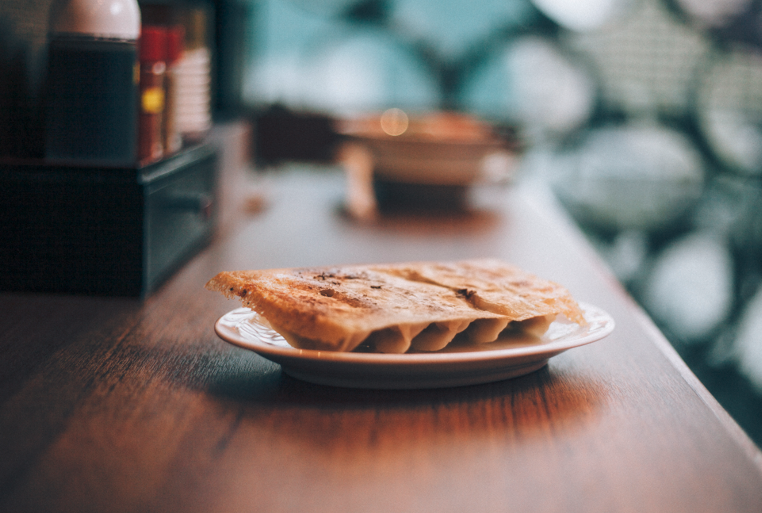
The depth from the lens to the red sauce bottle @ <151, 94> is 0.649 meters.
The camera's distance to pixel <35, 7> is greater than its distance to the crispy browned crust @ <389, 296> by 0.186 meters.
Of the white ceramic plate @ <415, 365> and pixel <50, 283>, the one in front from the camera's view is the white ceramic plate @ <415, 365>.
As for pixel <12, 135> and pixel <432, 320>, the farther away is pixel <12, 135>.
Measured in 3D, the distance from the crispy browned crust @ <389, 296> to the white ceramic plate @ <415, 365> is 0.054 meters.
